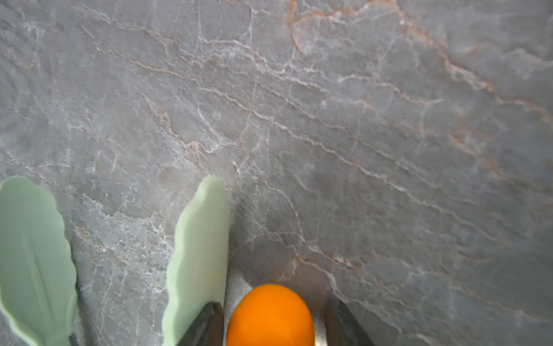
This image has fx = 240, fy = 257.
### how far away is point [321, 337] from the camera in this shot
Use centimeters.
9.9

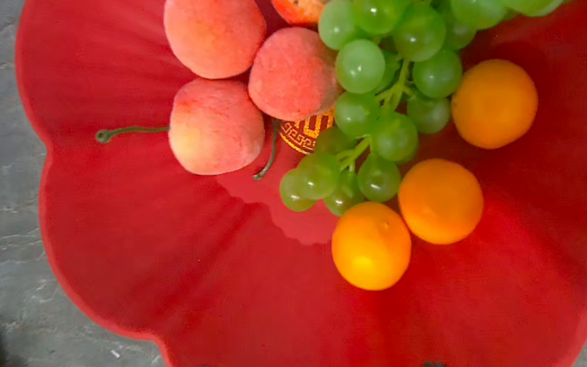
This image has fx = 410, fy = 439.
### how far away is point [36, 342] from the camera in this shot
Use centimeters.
25.0

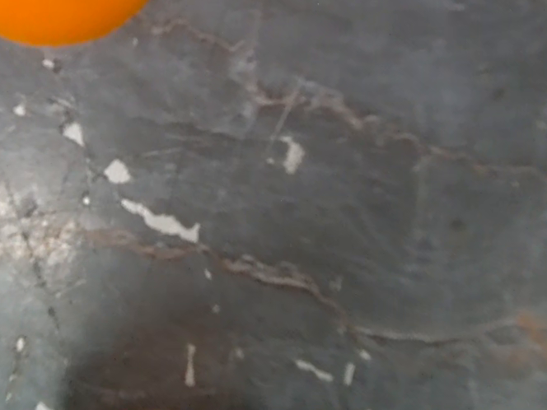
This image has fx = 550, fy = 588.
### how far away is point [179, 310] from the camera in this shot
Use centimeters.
9.5

